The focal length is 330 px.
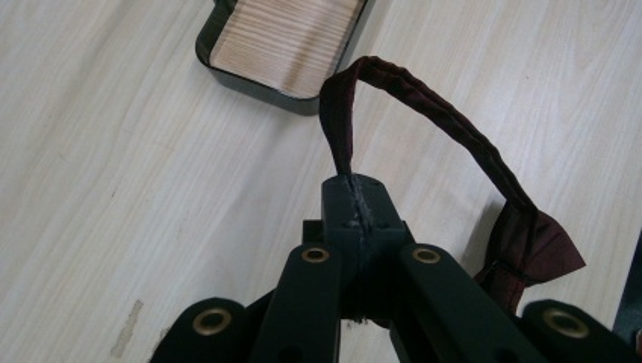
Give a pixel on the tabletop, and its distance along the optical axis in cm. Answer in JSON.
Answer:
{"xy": [114, 167], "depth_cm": 24.1}

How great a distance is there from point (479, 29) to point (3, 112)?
14.60 inches

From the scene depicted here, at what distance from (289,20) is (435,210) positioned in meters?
0.17

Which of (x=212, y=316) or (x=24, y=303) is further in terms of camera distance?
(x=24, y=303)

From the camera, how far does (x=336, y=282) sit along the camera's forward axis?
0.211 feet

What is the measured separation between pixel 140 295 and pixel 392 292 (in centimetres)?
20.8

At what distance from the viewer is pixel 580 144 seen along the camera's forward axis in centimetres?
22.8

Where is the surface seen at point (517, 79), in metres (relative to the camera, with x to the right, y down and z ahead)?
(0.143, -0.075, 0.239)

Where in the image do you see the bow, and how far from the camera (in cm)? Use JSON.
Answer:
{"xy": [529, 248], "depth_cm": 20.0}

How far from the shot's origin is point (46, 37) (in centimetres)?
26.3

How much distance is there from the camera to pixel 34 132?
249 millimetres

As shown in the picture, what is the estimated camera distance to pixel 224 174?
23.6 centimetres

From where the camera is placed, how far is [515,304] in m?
0.20

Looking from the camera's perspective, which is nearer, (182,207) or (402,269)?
(402,269)

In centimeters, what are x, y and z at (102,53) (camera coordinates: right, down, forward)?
(-17.4, -10.2, 25.8)

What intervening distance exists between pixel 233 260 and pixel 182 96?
0.13 m

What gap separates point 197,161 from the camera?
0.24 meters

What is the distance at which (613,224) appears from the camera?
21.8 cm
